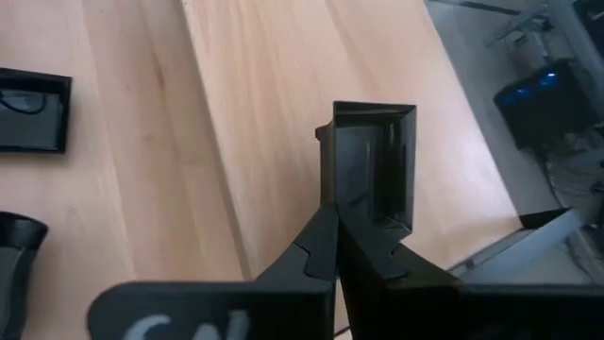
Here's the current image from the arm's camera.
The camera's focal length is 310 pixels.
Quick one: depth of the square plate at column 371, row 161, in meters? Depth: 0.124 m.
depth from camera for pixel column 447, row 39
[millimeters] Pixel column 447, row 39 sits about 2228 mm away.
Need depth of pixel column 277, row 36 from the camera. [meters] Approximately 0.161 m.
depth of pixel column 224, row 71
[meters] It's roughly 0.139 m from the lens.
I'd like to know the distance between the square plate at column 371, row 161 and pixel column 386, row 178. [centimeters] They're about 1.0 cm apart.
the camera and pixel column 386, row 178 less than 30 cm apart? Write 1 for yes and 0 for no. 1
